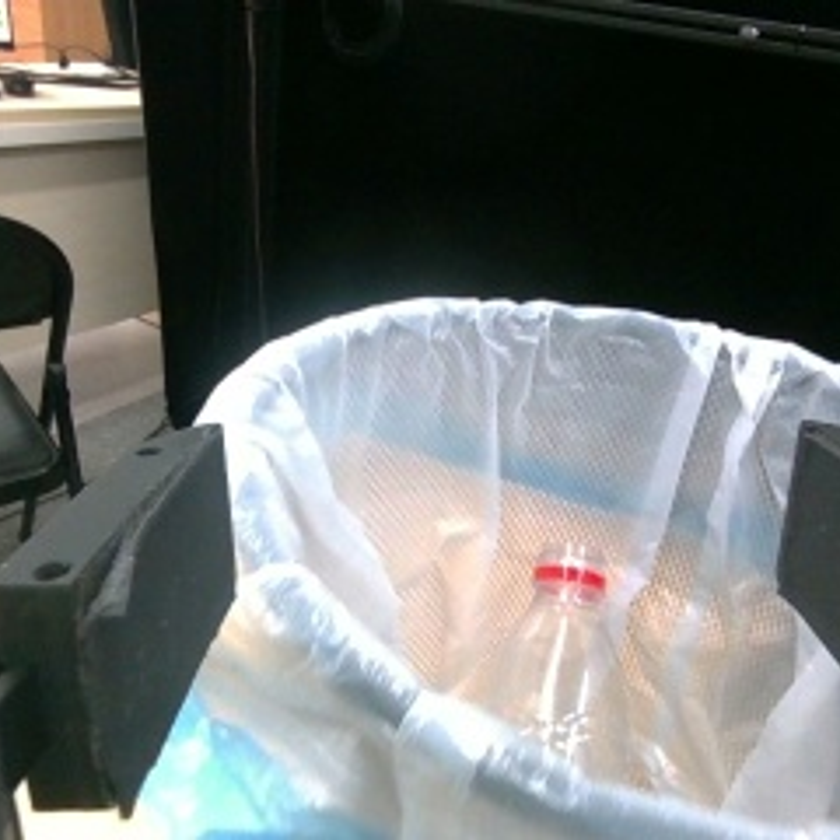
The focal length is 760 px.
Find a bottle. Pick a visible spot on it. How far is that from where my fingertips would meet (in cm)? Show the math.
Where the fingertips would meet: pixel (499, 470), depth ≈ 11.4 cm
Bottle: pixel (554, 684), depth ≈ 31.9 cm
Forward = object depth - fingertip depth = 31.9 - 11.4 = 20.5 cm
Right of the fingertips ≈ 4.1 cm
Down from the fingertips ≈ 10.3 cm
Distance = sqrt(forward^2 + right^2 + down^2) = sqrt(20.5^2 + 4.1^2 + 10.3^2) = 23.3 cm
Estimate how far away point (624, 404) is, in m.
0.317
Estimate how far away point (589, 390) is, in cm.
31.7
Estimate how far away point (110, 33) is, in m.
2.090
